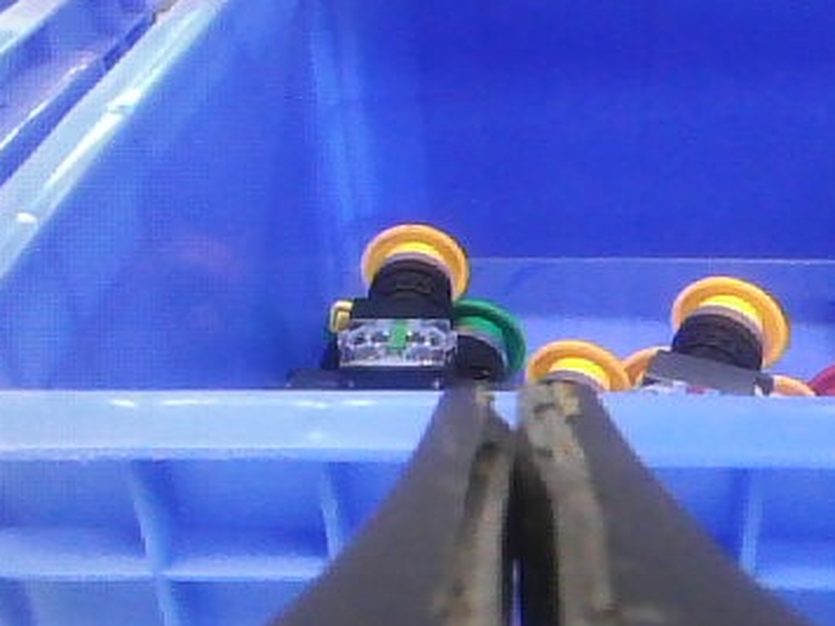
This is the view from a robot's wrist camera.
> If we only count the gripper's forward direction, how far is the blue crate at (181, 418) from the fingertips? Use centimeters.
about 5.6 cm
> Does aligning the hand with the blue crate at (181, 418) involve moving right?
no
